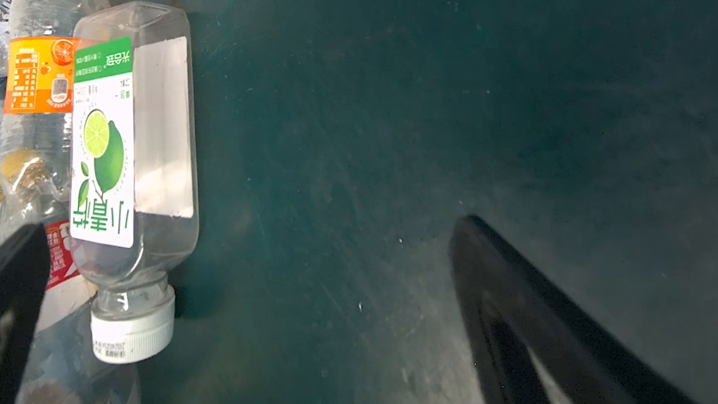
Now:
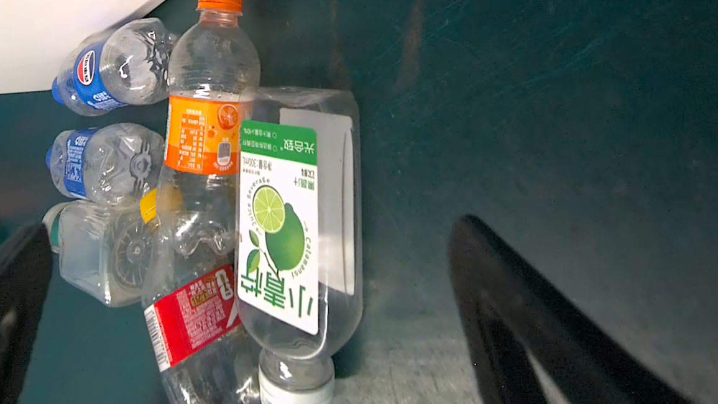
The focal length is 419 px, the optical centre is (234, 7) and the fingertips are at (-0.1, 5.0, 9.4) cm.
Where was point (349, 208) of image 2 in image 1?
[176, 119]
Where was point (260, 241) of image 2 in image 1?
[89, 170]
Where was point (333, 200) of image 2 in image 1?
[149, 104]
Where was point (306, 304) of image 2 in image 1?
[124, 218]
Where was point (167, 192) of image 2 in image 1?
[15, 155]
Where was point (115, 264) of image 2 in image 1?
out of view
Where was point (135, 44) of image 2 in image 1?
out of view
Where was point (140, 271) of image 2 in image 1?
out of view
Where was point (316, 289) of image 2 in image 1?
[131, 199]
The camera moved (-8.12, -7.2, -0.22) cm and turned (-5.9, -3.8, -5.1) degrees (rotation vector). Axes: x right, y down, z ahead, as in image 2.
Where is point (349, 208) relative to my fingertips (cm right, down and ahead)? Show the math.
Same point in image 1: (176, 119)
Lens distortion: small
With the camera's turn undone = (176, 119) rotated by (5.9, 3.8, 5.1) degrees = (197, 69)
Parallax in x = 197 - 349 = -152 px
Pixels from centre = 197 - 234 = -37 px
Depth = (focal length * move right - pixels from centre * move ahead) / parallax = (419 * (-8.12) - (-37) * (-0.22)) / (-152) = (-3402.28 - 8.14) / (-152) = -3410.42 / (-152) = 22.4 cm
Right of the camera ≈ 6.2 cm
Down from the camera ≈ 10.1 cm
Offset = (right, down, depth) - fingertips = (6.2, 10.1, 22.4) - (-0.1, 5.0, 9.4) = (6.3, 5.1, 13.0) cm
Between the fingers? no
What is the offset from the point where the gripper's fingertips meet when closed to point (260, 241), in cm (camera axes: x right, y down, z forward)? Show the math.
Same point in image 1: (89, 170)
Lens distortion: small
With the camera's turn undone = (89, 170) rotated by (5.9, 3.8, 5.1) degrees = (112, 108)
Parallax in x = 112 - 260 = -148 px
Pixels from centre = 112 - 234 = -122 px
Depth = (focal length * move right - pixels from centre * move ahead) / parallax = (419 * (-8.12) - (-122) * (-0.22)) / (-148) = (-3402.28 - 26.84) / (-148) = -3429.12 / (-148) = 23.2 cm
Right of the camera ≈ 1.4 cm
Down from the camera ≈ 12.2 cm
Offset = (right, down, depth) - fingertips = (1.4, 12.2, 23.2) - (-0.1, 5.0, 9.4) = (1.5, 7.2, 13.8) cm
Between the fingers? no
